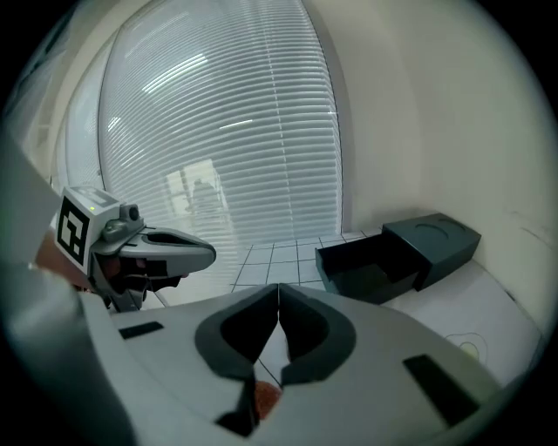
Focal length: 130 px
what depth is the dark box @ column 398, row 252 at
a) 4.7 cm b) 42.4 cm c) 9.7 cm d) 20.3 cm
d
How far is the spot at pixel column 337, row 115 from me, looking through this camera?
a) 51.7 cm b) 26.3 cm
b
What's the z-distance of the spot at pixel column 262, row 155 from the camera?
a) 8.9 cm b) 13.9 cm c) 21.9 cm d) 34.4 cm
d
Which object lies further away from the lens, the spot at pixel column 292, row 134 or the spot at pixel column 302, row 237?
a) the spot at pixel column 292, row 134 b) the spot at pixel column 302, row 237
b
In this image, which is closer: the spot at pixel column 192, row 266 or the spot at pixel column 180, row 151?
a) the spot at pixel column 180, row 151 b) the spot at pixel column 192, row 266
b
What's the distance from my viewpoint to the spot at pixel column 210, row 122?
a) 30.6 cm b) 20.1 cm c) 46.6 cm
a
